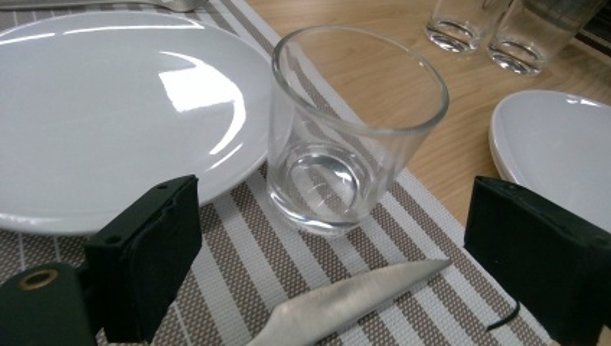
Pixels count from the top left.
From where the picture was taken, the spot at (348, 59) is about 15.4cm away.
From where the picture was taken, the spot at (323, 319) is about 14.0cm away.
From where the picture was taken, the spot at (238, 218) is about 17.1cm away.
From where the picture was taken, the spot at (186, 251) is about 8.6cm away.
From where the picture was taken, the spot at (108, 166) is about 17.4cm away.
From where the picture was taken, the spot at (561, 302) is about 6.5cm away.
